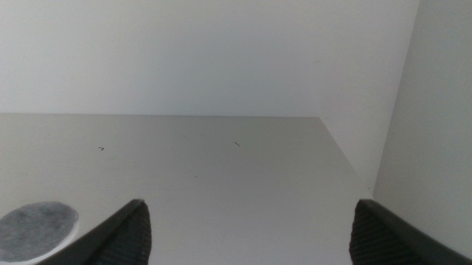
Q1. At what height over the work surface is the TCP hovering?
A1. About 17.3 cm

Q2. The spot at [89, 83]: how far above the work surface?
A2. About 6.6 cm

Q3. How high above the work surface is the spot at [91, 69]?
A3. About 9.4 cm

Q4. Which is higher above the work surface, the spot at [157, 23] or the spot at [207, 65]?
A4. The spot at [157, 23]

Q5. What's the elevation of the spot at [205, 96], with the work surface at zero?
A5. About 4.4 cm

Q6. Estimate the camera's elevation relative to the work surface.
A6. About 25.2 cm

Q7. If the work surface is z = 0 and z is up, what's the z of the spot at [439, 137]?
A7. About 3.1 cm

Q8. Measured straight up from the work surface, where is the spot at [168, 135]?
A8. About 0.0 cm

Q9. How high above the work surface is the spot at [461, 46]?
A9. About 17.0 cm

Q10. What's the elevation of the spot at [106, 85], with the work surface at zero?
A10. About 6.3 cm

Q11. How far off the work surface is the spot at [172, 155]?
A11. About 0.0 cm

